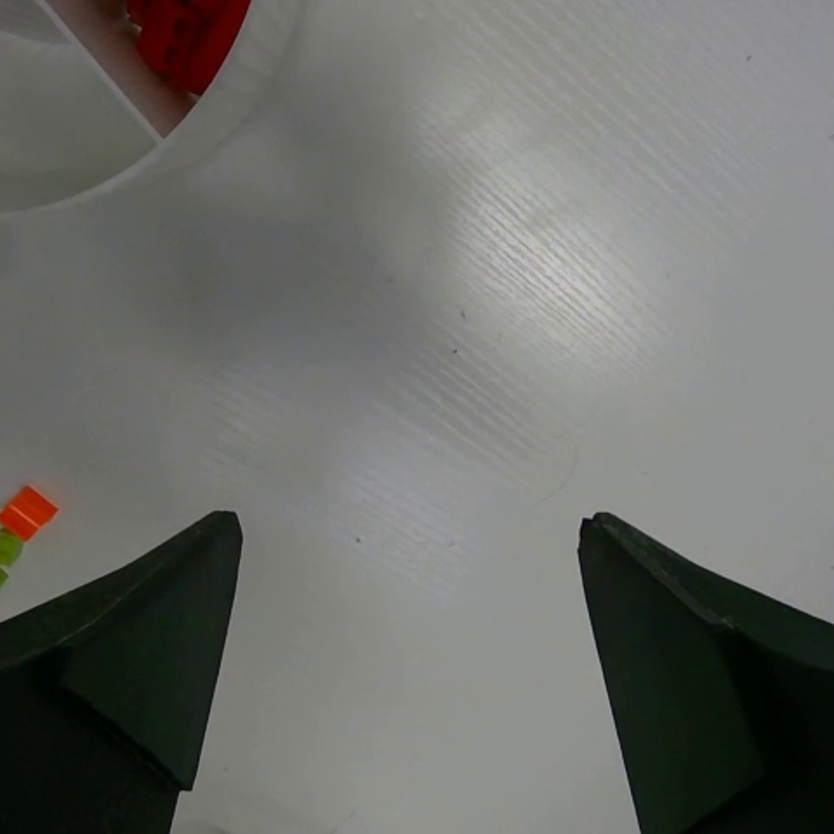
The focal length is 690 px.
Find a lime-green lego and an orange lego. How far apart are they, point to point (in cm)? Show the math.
Lime-green lego: at (9, 546), depth: about 28.0 cm
Orange lego: at (32, 511), depth: about 27.9 cm
Gap across the image: about 1.8 cm
Depth gap = 28.0 - 27.9 = 0.1 cm
Total distance = sqrt(gap across the image^2 + depth gap^2) = sqrt(1.8^2 + 0.1^2) = 1.8 cm
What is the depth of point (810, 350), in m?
0.28
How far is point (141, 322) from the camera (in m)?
0.26
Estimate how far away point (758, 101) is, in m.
0.24
